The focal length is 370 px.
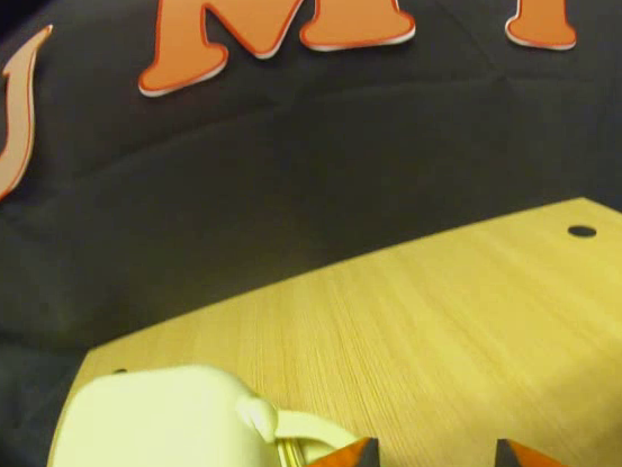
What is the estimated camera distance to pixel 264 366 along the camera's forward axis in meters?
0.455

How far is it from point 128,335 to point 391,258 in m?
0.561

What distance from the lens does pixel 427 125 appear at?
542 millimetres

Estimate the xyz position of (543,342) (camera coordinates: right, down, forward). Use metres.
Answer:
(0.265, 0.140, 0.332)

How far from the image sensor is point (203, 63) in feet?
1.446

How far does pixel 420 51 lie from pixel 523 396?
549 millimetres

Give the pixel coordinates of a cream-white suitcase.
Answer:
[149,457]

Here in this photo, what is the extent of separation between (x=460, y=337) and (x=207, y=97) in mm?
506

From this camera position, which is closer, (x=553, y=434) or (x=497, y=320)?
(x=553, y=434)

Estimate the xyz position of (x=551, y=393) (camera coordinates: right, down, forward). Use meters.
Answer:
(0.232, 0.178, 0.263)

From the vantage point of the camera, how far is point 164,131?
485mm

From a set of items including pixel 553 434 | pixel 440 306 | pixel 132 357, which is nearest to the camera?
pixel 553 434

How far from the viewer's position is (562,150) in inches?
23.74

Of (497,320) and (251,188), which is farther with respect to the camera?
(251,188)

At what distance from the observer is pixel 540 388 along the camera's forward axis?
0.899 ft

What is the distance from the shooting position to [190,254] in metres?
0.597

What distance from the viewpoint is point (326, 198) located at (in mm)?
592

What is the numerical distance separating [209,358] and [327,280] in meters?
0.246
